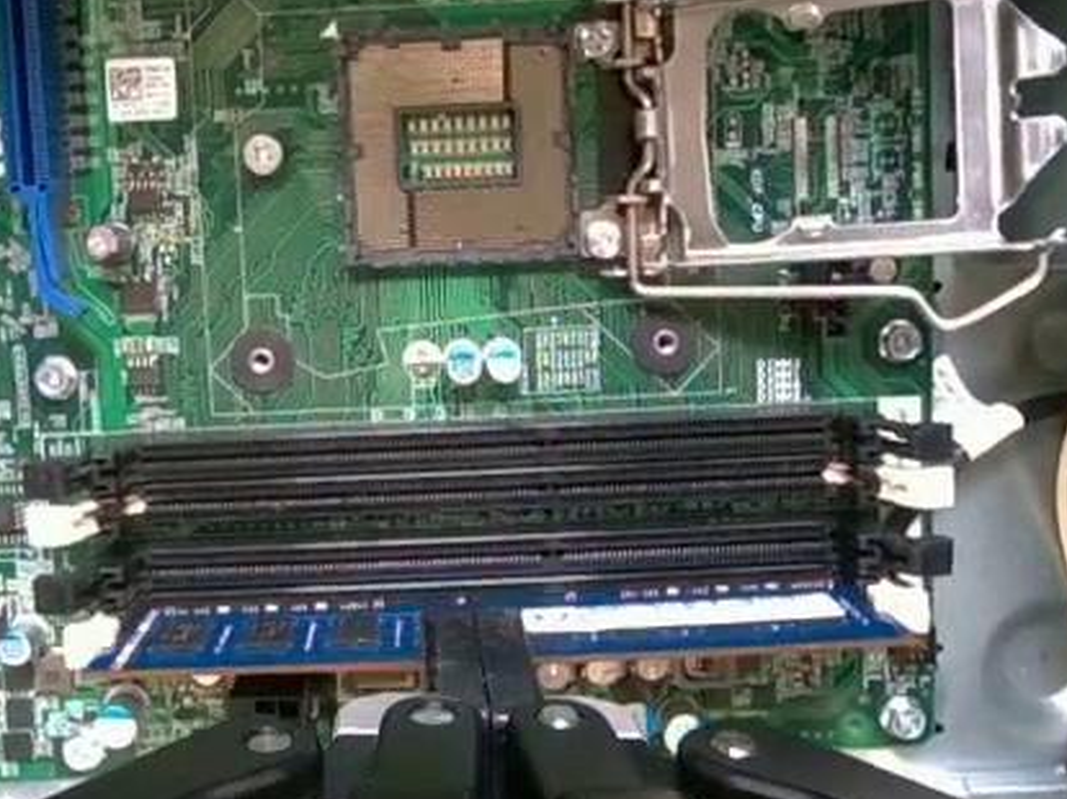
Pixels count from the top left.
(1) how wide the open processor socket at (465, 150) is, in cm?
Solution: 4 centimetres.
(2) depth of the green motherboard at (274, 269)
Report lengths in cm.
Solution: 19 centimetres.
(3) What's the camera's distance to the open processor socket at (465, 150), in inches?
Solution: 7 inches.
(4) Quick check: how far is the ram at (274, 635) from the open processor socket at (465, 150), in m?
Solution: 0.09 metres.
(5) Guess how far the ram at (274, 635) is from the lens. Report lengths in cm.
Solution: 18 centimetres.
